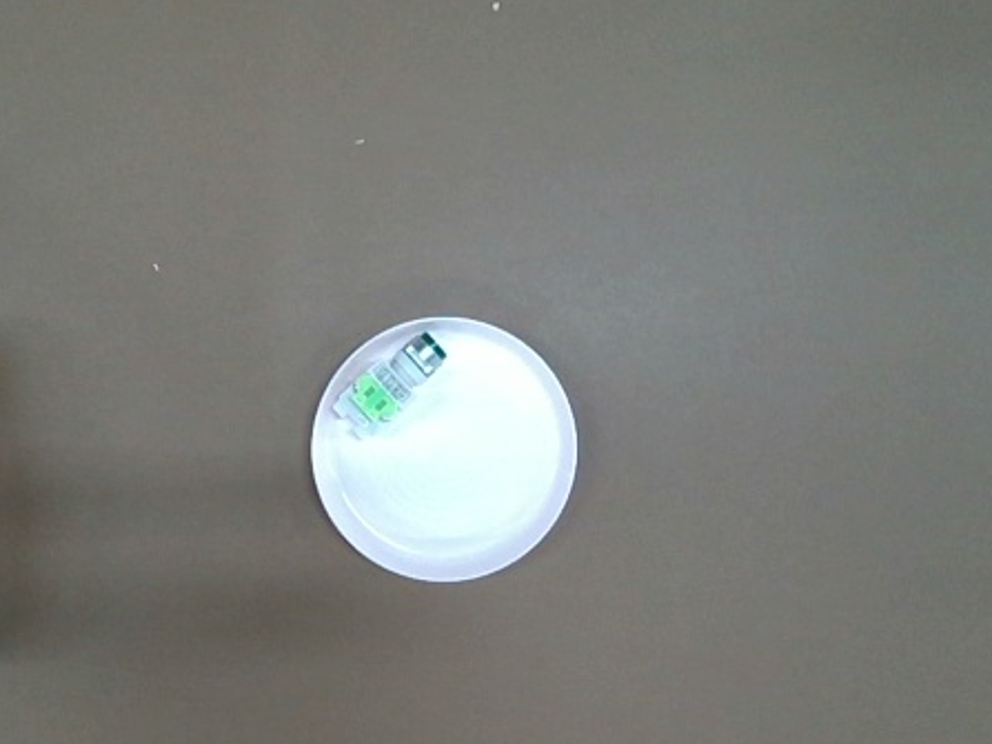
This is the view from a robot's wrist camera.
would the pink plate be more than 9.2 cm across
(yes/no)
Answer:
Yes
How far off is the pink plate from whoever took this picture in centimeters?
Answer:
61.4
